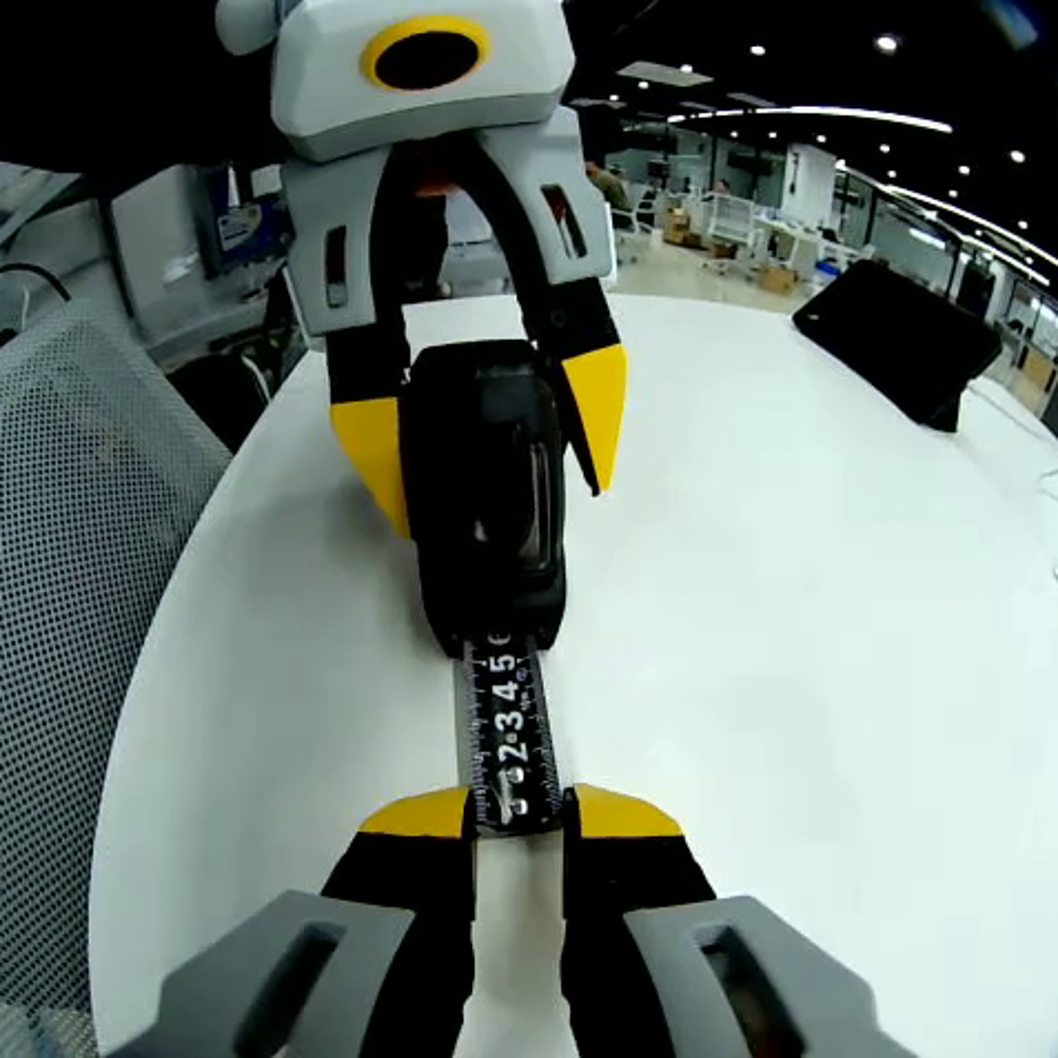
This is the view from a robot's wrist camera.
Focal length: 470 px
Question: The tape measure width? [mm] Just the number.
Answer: 23

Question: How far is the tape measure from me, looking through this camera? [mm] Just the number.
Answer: 126

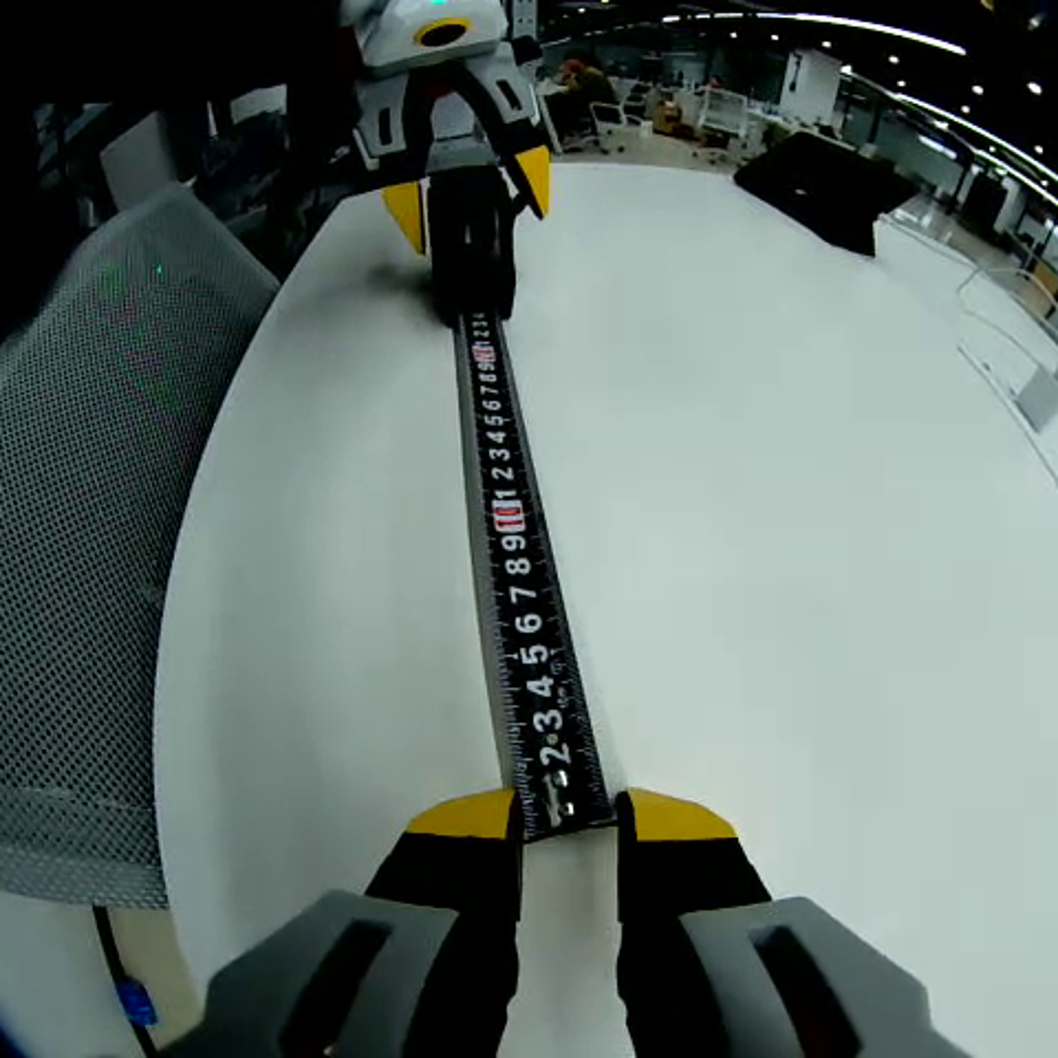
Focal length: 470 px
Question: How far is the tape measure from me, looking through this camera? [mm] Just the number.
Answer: 119

